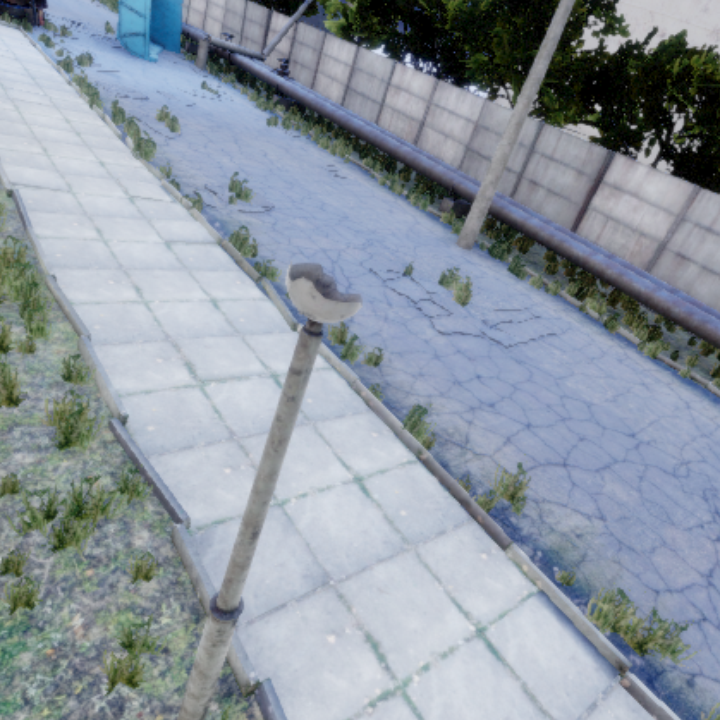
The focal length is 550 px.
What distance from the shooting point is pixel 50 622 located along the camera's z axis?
4078 millimetres

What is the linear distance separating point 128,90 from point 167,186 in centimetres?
962

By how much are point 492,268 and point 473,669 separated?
38.6 ft

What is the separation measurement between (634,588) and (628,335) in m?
8.85

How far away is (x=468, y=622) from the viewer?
507 cm

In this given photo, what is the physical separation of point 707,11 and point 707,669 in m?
91.9

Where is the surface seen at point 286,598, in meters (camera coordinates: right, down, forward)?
(-0.60, 1.98, 4.71)

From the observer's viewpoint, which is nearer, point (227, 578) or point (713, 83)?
point (227, 578)

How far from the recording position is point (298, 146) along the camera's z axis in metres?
20.3

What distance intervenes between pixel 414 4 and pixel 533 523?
30.5m

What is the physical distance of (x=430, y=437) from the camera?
23.8ft

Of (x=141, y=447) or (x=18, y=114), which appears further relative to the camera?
(x=18, y=114)

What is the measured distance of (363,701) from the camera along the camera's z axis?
4223 millimetres

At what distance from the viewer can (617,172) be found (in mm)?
16845

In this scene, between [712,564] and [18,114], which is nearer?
[712,564]

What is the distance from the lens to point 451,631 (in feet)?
16.2

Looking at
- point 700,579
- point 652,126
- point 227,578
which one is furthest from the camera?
point 652,126

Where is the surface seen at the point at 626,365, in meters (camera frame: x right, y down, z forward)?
(5.96, 0.09, 11.92)

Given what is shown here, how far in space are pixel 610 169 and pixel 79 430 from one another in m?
17.2

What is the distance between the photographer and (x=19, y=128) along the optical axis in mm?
12482

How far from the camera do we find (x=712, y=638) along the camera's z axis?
5804mm

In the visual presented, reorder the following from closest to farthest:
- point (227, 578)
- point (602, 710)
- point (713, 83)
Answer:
point (227, 578)
point (602, 710)
point (713, 83)

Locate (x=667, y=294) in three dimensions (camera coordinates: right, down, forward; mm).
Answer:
(7820, -1683, 13431)
